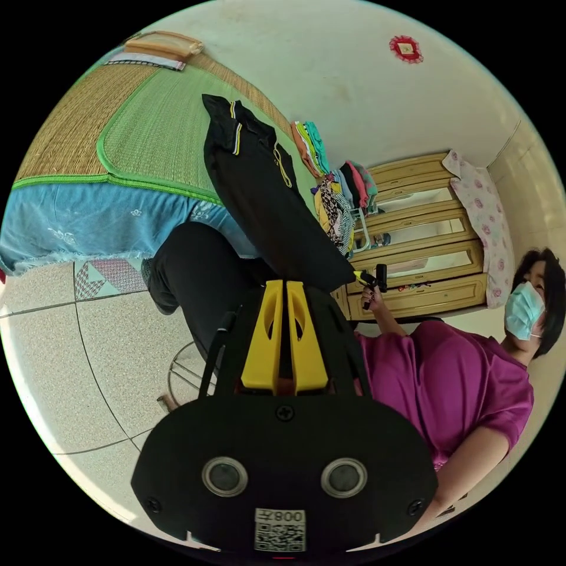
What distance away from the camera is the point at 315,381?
6.1 centimetres

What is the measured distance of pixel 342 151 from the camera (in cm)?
150.2

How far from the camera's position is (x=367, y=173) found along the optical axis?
1.421m

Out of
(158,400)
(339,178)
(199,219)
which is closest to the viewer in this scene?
(199,219)

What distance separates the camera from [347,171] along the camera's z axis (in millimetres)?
1506

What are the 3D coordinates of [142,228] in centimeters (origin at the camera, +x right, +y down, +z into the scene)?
(-37.7, -15.7, 32.7)

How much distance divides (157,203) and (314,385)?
441 millimetres

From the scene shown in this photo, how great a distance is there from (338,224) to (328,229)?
0.112m

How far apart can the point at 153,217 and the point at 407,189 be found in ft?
8.258

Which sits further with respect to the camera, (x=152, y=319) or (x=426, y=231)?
(x=426, y=231)

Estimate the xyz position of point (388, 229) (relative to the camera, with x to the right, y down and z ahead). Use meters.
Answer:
(1.338, -0.747, 1.826)

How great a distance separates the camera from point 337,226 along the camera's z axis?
1140 mm

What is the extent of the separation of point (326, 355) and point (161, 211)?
450 mm

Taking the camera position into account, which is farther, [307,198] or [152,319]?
[307,198]

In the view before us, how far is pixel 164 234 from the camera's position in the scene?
0.400 meters

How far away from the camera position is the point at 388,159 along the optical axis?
5.161ft

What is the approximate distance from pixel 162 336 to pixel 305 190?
4.216 ft

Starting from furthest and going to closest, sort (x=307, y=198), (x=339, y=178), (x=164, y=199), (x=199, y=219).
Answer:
(x=339, y=178) → (x=307, y=198) → (x=199, y=219) → (x=164, y=199)

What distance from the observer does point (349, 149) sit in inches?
57.37

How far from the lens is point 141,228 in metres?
0.324

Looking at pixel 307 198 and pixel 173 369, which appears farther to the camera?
pixel 307 198

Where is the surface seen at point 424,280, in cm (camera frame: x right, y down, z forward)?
(171.2, -8.8, 159.7)

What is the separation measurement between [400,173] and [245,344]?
2633mm
